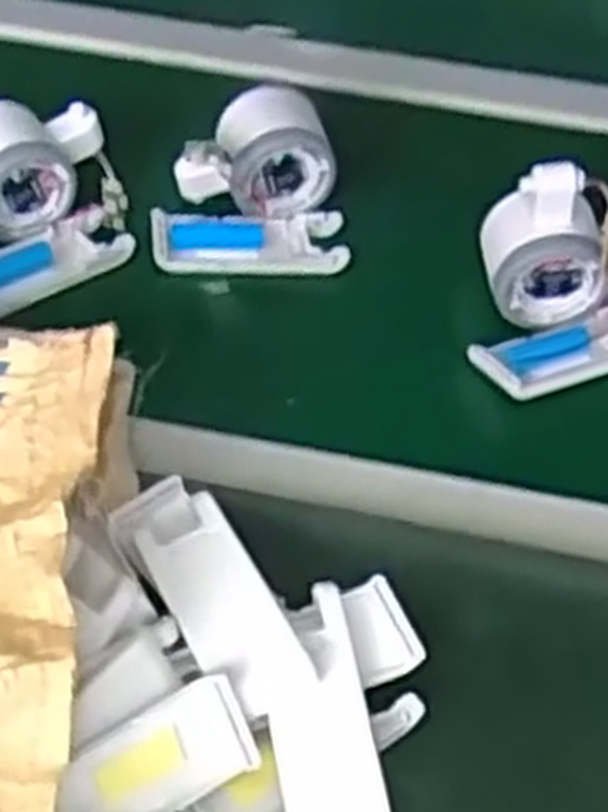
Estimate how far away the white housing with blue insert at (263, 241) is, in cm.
68.2
